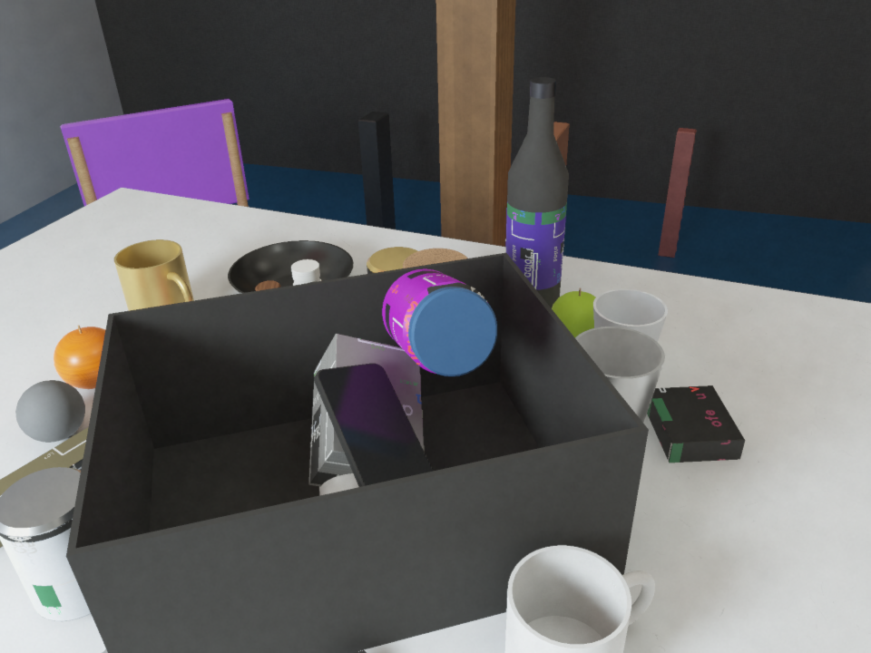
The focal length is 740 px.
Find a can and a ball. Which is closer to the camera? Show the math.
Can: at (44, 540), depth ≈ 56.4 cm
Ball: at (50, 411), depth ≈ 77.1 cm
Comparison: 56.4 < 77.1
Answer: can
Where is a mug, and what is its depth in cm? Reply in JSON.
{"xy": [155, 278], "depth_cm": 94.5}
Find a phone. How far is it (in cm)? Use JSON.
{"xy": [370, 423], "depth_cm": 63.6}
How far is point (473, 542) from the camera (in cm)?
55.8
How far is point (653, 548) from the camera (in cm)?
66.7
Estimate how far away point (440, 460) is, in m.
0.77
